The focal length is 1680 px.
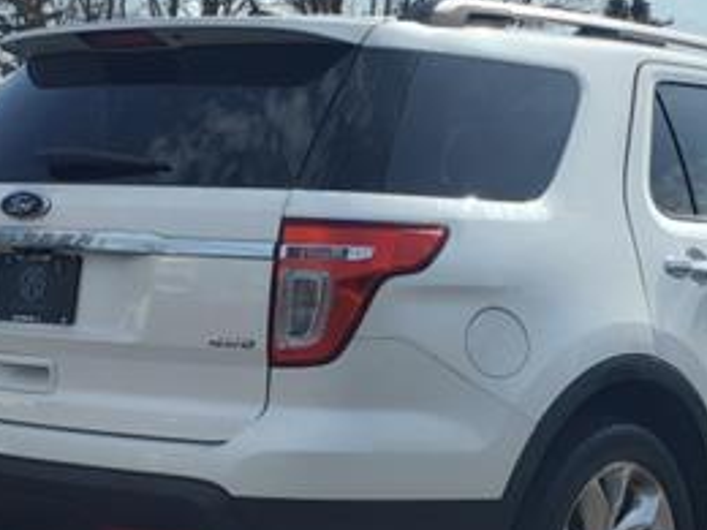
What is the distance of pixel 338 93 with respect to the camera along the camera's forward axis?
4296 mm

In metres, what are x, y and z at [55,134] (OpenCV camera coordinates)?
(-0.81, -0.35, 4.68)

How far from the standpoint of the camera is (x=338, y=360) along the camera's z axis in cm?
404

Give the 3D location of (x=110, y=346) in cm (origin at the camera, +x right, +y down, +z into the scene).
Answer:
(-61, 21, 428)

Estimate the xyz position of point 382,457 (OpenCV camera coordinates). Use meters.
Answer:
(0.07, 0.47, 4.07)

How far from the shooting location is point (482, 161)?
443cm

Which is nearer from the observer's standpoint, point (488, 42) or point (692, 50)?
point (488, 42)

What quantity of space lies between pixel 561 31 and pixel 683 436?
1.28m

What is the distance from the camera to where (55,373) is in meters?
4.39

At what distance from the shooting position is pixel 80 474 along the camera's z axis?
4.21 meters

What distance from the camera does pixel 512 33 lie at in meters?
4.74

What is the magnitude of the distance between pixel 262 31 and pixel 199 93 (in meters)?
0.24

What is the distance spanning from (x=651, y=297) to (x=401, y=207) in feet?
3.12

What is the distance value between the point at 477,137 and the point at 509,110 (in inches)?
7.1

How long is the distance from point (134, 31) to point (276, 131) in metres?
0.59

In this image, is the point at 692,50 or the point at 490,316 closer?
the point at 490,316

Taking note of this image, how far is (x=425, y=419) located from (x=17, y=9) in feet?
222

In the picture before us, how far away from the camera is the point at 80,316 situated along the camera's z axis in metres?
4.36

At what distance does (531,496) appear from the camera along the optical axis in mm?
4399

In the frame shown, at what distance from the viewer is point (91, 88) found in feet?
15.5
